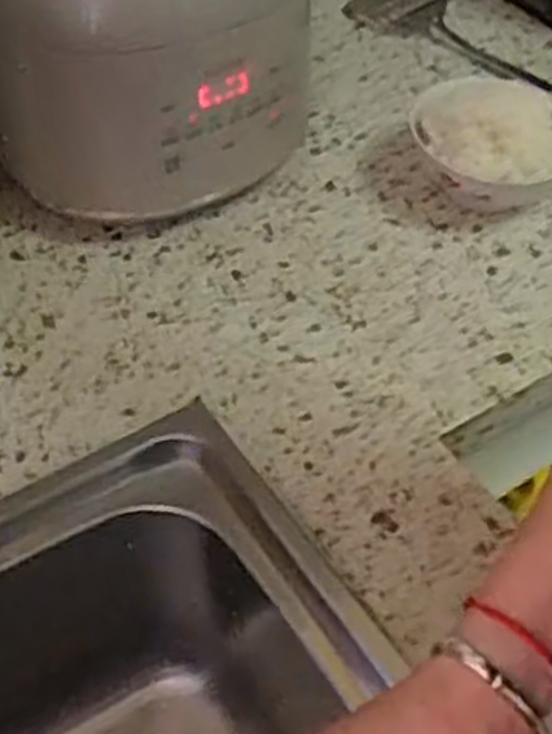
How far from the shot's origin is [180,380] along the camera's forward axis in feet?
2.037

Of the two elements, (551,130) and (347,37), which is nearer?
(551,130)

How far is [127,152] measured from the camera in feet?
2.071

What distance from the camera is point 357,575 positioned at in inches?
21.00

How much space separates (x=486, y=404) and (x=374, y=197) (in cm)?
21.1

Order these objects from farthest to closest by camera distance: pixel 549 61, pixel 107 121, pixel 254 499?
pixel 549 61 → pixel 107 121 → pixel 254 499

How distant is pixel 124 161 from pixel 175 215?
0.072m

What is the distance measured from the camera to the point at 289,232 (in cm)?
71.9

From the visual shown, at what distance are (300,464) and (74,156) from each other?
0.249 meters

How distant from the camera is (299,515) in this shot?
0.554 meters

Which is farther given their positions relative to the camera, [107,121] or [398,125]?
[398,125]

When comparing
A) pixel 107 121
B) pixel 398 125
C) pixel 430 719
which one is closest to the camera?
pixel 430 719

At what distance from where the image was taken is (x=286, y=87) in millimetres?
668

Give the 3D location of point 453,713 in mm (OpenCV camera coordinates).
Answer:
(60, 117, 334)

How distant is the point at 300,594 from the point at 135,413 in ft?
0.513

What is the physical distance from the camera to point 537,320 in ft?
2.181

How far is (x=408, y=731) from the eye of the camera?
1.093 ft

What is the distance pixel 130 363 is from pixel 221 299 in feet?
0.277

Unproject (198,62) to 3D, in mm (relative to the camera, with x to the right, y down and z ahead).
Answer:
(-50, -198, 611)

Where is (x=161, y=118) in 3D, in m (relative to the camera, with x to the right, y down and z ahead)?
(-0.075, -0.163, 0.619)

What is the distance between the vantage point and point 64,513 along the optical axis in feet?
1.829

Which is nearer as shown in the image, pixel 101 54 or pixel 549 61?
pixel 101 54

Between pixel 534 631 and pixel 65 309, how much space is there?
410 mm
